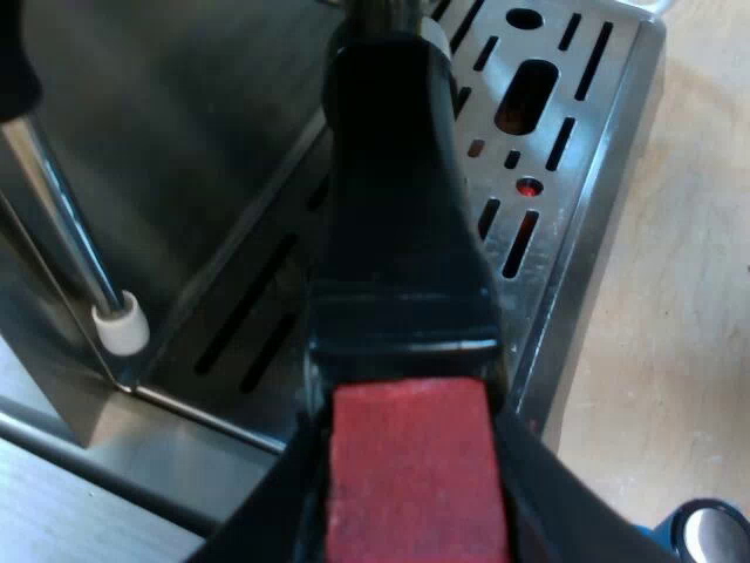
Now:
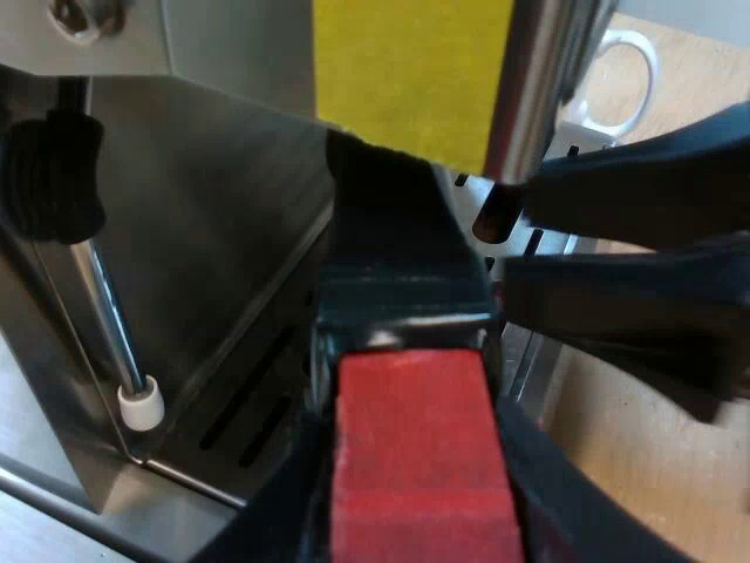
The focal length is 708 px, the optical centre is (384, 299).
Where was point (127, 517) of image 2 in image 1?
[117, 452]
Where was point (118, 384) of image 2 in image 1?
[91, 302]
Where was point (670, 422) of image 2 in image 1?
[715, 330]
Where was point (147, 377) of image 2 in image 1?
[123, 293]
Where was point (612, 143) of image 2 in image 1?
[650, 19]
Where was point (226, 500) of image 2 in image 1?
[228, 430]
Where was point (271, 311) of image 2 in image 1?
[269, 219]
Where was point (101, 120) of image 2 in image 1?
out of view
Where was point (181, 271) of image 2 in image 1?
[157, 170]
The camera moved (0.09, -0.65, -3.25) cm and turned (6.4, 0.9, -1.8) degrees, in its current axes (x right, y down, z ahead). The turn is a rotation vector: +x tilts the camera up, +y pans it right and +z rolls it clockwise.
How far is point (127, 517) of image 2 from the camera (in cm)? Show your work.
In image 1: (117, 452)
Lens distortion: small
Without the rotation = (117, 452) rotated by (-6.4, -0.9, 1.8) degrees = (90, 529)
Parallax in x = 90 - 127 = -37 px
Pixels from centre = 90 - 384 = -294 px
Depth = (focal length · move right - pixels from centre · move ahead) / parallax = (708 · 0.09 - (-294) · (-3.25)) / (-37) = (63.72 - 955.5) / (-37) = -891.78 / (-37) = 24.1 cm
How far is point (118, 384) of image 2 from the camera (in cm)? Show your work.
In image 1: (91, 302)
Lens distortion: small
Without the rotation = (91, 302) rotated by (-6.4, -0.9, 1.8) degrees = (75, 372)
Parallax in x = 75 - 118 = -43 px
Pixels from centre = 75 - 384 = -309 px
Depth = (focal length · move right - pixels from centre · move ahead) / parallax = (708 · 0.09 - (-309) · (-3.25)) / (-43) = (63.72 - 1004.25) / (-43) = -940.53 / (-43) = 21.9 cm
